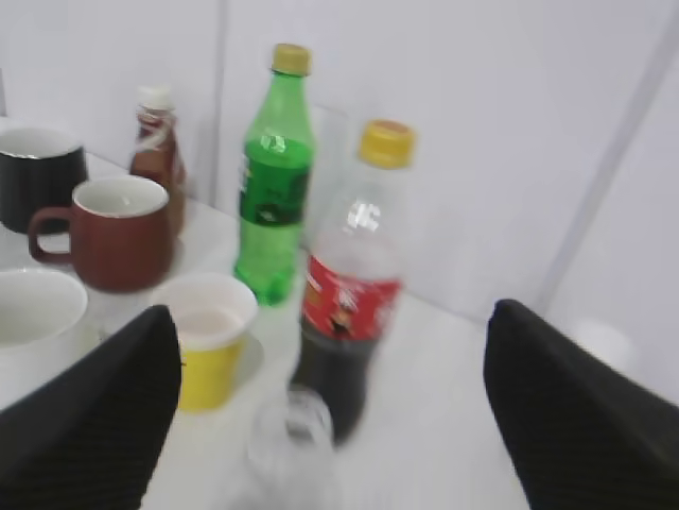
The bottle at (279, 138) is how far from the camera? I'd say 41.8cm.
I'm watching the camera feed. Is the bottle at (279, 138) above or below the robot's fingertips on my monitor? In the photo, the bottle at (279, 138) is above the robot's fingertips.
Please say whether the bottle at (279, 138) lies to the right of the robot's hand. No.
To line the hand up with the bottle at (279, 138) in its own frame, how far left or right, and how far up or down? Go 4.0cm to the left and 2.9cm down.
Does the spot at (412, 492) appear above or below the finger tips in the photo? In the photo, the spot at (412, 492) is below the finger tips.
